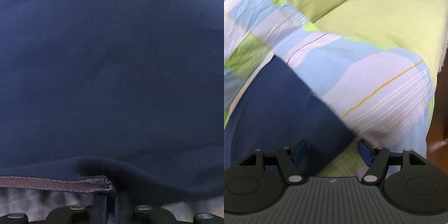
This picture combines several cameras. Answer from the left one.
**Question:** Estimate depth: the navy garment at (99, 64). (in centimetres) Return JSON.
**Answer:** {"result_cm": 29.9}

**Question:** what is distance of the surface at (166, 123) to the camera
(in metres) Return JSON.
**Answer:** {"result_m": 0.252}

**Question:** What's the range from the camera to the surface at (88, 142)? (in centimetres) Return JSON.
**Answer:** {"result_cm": 22.9}

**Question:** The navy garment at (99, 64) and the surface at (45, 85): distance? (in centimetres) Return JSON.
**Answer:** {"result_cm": 6.4}

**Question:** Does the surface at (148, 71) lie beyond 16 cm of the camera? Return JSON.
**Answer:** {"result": true}

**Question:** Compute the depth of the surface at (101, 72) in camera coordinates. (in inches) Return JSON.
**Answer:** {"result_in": 11.4}

